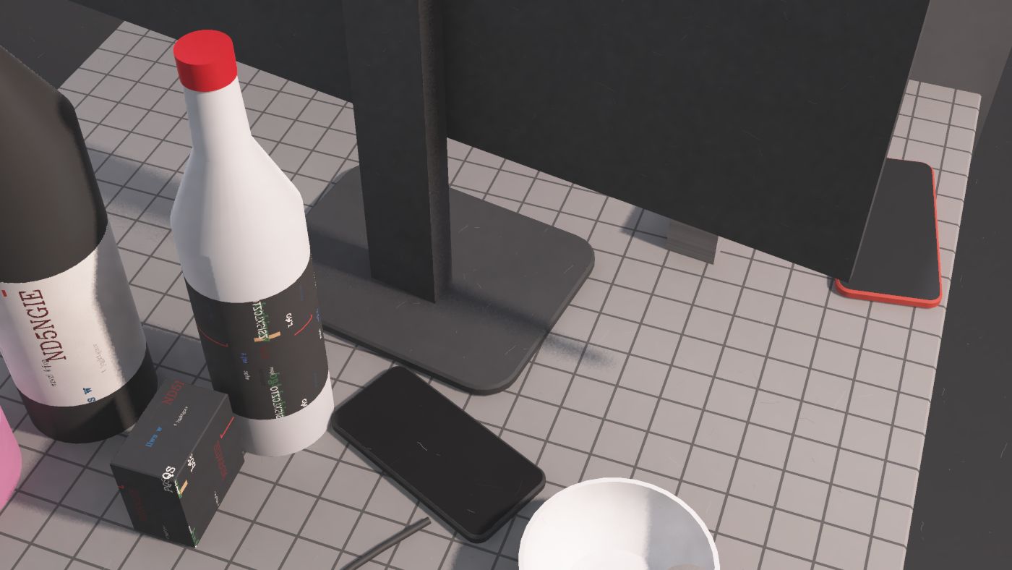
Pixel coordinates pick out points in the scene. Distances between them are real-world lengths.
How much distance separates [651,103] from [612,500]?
24.3 cm

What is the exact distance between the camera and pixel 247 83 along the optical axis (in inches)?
43.86

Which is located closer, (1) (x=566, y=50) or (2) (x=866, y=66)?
(2) (x=866, y=66)

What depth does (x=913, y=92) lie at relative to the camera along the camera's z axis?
1.108m

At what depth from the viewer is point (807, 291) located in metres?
0.943

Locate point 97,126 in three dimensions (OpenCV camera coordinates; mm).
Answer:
(-346, -134, 1072)

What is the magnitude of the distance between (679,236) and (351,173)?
268 mm

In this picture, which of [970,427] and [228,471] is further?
[970,427]

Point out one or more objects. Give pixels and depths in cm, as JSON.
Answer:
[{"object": "monitor", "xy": [580, 108], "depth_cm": 76.2}]

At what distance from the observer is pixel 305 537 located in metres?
0.796

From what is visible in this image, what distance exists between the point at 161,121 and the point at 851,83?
63.3 centimetres

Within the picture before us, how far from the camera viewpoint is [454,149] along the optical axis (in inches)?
41.48

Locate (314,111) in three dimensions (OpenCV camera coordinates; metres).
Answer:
(-0.164, -0.149, 1.087)

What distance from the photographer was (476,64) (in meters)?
0.780

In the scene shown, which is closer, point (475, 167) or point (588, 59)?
point (588, 59)

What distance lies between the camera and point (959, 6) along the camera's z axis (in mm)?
1057

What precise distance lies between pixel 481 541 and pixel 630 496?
9.7 cm

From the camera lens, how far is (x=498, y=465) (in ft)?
2.703
